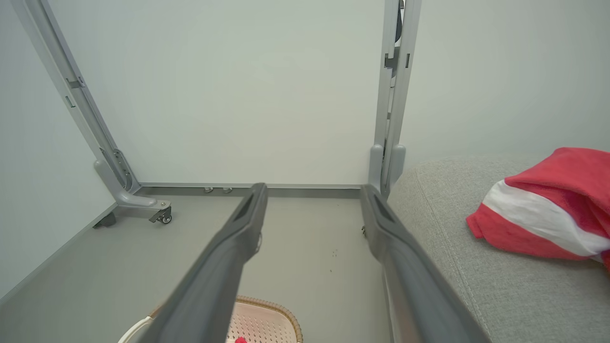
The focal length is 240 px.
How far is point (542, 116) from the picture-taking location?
63.8cm

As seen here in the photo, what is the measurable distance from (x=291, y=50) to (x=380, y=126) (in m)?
0.34

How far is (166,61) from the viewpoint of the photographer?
2.275ft

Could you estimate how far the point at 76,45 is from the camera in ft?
2.27

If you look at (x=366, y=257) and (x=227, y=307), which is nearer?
(x=227, y=307)

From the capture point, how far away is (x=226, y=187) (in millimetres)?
932

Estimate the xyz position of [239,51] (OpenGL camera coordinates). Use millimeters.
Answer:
(-185, 338, -657)

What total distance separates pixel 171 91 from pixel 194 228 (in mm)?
474

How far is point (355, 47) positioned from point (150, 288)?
875mm

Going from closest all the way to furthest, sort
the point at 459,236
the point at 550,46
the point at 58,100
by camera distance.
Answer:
the point at 459,236
the point at 550,46
the point at 58,100

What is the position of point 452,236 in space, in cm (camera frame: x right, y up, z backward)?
(19.6, -8.8, -30.5)

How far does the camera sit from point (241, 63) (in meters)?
0.67

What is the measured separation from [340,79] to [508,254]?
1.830 ft

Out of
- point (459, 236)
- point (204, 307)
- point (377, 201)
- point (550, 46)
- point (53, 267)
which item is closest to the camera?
point (204, 307)

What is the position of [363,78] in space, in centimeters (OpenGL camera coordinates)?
(16.7, 25.9, -65.8)

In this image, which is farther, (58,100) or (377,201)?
(58,100)

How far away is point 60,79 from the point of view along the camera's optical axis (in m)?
0.66

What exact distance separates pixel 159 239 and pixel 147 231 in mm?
76

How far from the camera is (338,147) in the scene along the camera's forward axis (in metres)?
0.78

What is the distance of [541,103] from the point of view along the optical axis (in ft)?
2.04

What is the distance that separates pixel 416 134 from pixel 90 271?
110.9 centimetres

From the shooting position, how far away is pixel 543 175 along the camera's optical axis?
0.758ft

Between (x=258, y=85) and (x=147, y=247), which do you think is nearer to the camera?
(x=258, y=85)
